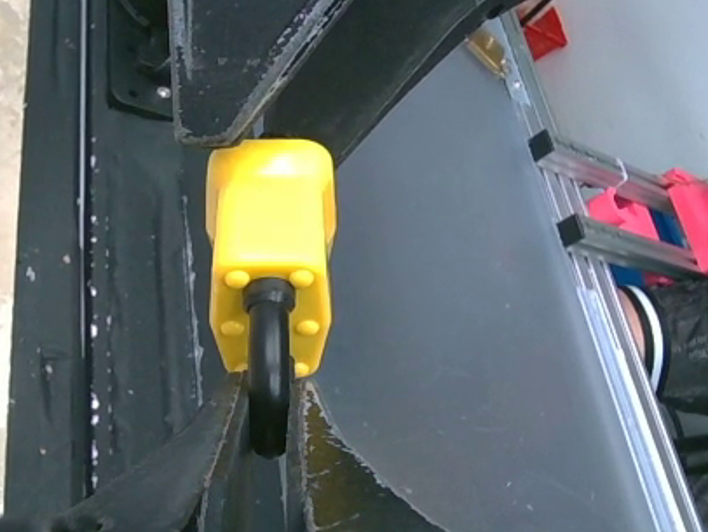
### quick q: point (501,49) under 60 cm from the cam? (yes/no)
no

### From this vantage point, how far off is point (471,269) (centimeters)? Digits only.
60.8

### Measure the straight-line distance from point (677,224) to point (318,9). (in centimeters) Digits only.
92.1

